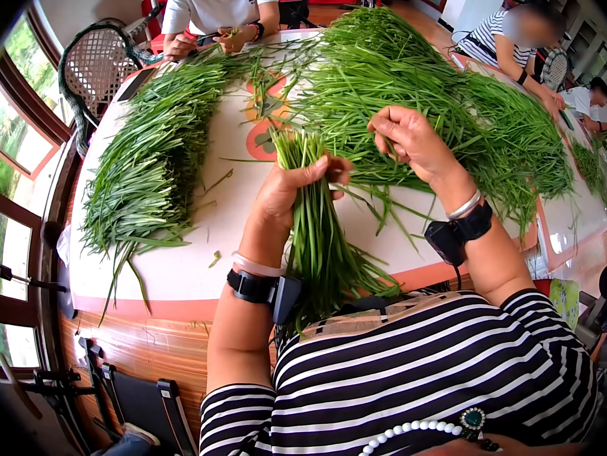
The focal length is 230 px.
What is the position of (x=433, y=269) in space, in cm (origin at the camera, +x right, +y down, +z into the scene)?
(22.6, 7.5, 35.8)

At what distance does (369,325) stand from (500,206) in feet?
1.331

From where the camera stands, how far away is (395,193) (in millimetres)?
380

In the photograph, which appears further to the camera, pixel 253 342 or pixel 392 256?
pixel 392 256

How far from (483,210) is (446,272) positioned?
167mm

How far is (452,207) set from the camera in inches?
10.25

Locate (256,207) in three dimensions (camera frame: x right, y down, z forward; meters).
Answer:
(-0.058, -0.025, 0.282)

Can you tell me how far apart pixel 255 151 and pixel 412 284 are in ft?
1.182

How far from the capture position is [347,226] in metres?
0.369

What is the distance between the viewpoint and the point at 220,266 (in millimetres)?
356

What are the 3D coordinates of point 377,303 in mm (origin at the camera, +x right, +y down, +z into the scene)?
(103, 107, 304)

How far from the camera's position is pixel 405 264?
0.354 meters

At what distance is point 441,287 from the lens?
1.673 feet

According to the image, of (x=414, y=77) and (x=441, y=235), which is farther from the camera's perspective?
(x=414, y=77)

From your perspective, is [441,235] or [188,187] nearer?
[441,235]

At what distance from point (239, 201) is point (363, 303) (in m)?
0.257

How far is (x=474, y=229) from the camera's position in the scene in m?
0.238

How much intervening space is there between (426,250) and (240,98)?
0.492m

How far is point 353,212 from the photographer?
371mm

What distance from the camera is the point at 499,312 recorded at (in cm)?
17.4

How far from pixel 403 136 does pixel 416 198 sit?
0.166m
